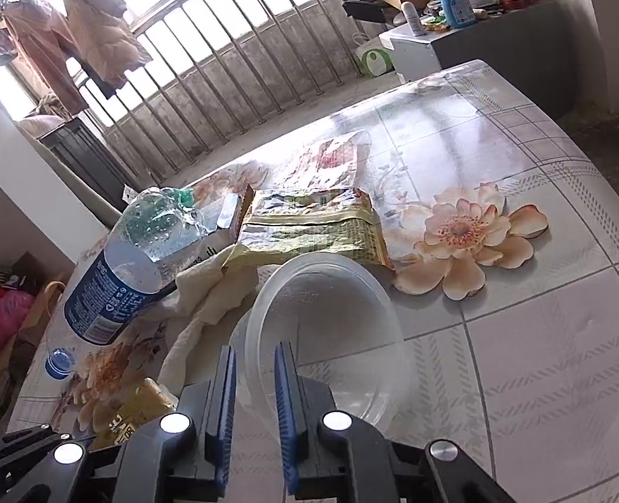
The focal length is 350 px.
Depth-wise, which is further back, pixel 88,366 or pixel 123,129? pixel 123,129
How far does pixel 15,22 lie from the point of view of this shot, in feet? Number only. 3.5
Is pixel 163,95 out past 10 feet from the camera? True or false? False.
Along the viewing direction, how far away is pixel 229,21, in feet? Number only. 6.0
